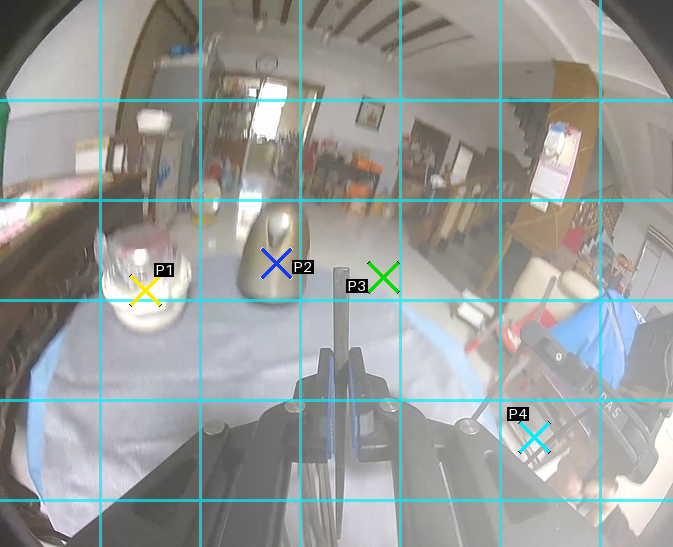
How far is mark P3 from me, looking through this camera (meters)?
2.243 m
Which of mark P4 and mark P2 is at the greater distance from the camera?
mark P4
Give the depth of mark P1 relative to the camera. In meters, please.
0.350 m
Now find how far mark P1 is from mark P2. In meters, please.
0.270 m
